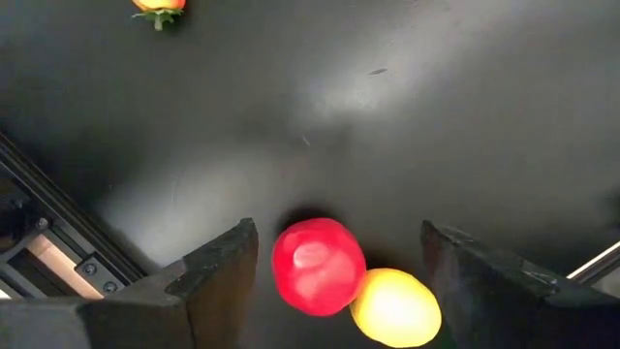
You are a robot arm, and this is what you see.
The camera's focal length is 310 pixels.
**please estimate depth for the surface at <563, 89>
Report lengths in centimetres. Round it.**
25

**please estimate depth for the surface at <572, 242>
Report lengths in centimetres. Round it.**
29

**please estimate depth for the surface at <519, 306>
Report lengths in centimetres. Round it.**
6

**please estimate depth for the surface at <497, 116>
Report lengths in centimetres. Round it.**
26

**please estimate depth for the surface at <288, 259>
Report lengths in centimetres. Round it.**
21

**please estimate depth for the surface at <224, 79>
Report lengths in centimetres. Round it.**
23

